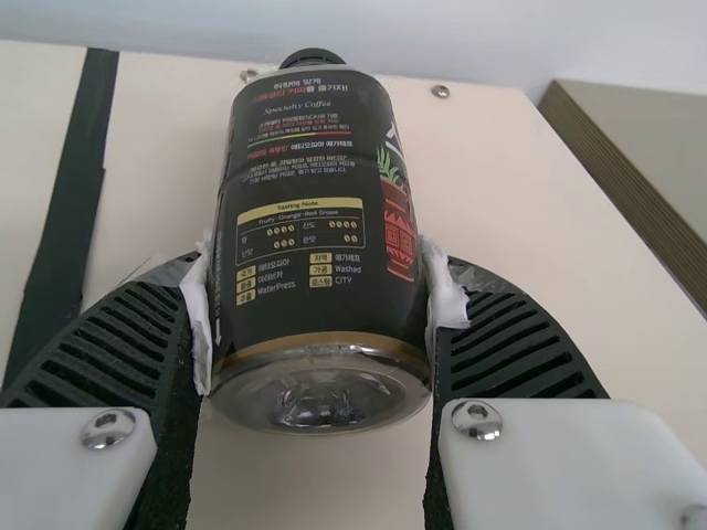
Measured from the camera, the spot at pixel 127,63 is 25 cm away.
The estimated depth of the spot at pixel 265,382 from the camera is 9 cm.
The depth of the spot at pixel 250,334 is 9 cm.
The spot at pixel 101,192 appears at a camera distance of 19 cm.
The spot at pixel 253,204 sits 11 cm from the camera.
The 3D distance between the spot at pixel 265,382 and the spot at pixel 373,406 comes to 3 cm.
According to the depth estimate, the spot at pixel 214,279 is 11 cm from the camera.
